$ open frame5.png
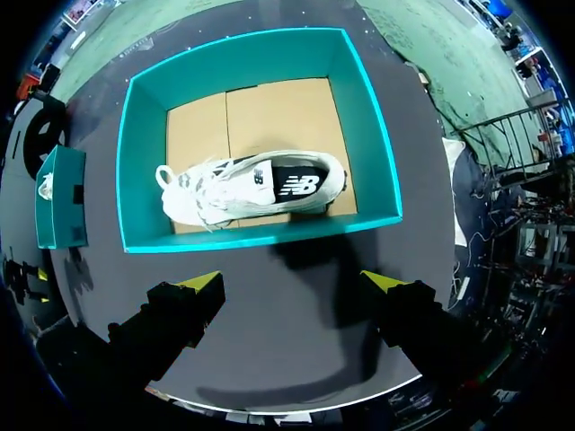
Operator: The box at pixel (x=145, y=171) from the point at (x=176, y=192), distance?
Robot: Approx. 0.082 metres
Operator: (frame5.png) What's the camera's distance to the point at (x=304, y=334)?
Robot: Approx. 0.328 metres
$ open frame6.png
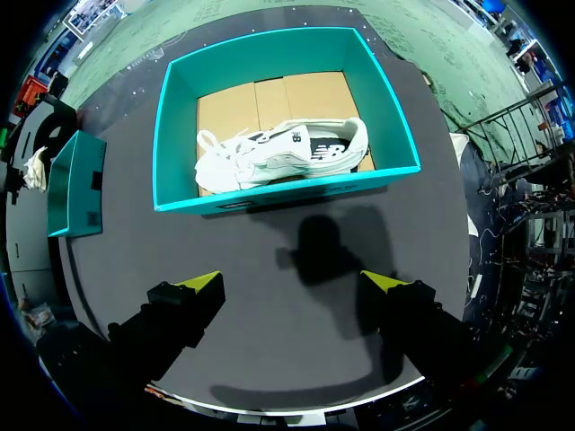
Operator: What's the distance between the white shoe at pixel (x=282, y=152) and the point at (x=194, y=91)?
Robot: Approx. 0.309 metres
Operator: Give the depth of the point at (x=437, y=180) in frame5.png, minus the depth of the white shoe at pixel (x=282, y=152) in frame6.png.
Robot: 0.103 metres
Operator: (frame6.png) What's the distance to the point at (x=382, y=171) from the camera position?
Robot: Approx. 0.208 metres
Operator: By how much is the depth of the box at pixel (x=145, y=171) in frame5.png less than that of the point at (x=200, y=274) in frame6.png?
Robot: 0.091 metres
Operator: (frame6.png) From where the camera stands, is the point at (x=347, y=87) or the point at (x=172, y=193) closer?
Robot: The point at (x=172, y=193)
